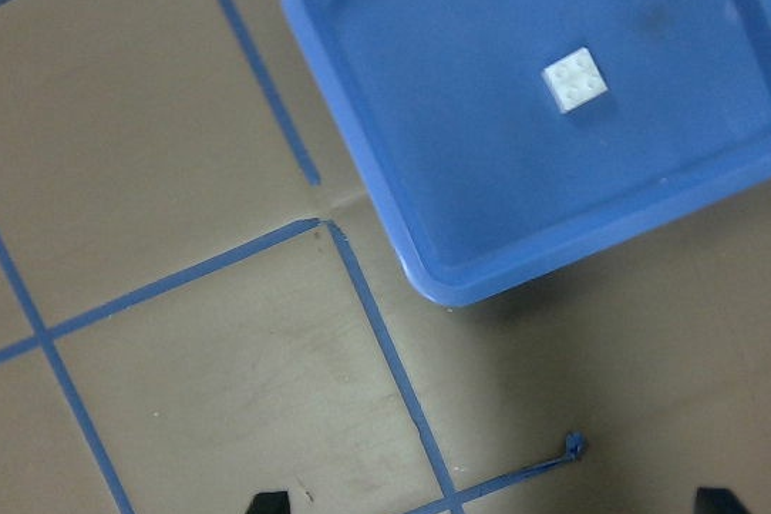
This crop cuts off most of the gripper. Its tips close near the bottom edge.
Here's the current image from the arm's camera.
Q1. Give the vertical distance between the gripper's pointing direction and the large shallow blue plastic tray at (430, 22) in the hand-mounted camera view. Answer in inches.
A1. up 7.5 inches

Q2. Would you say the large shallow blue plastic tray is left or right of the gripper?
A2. left

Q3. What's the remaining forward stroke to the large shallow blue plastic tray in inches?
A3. 13.1 inches

